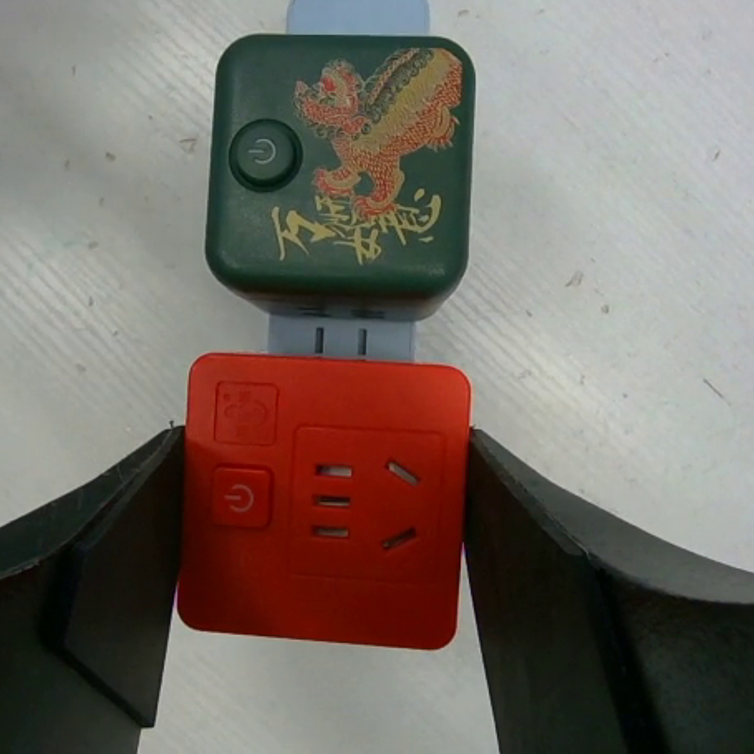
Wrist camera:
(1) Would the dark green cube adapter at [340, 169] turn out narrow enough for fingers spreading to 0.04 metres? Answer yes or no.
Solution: No
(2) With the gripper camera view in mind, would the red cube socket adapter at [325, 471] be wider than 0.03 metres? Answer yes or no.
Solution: Yes
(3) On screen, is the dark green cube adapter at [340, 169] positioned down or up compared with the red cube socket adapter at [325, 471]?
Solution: Up
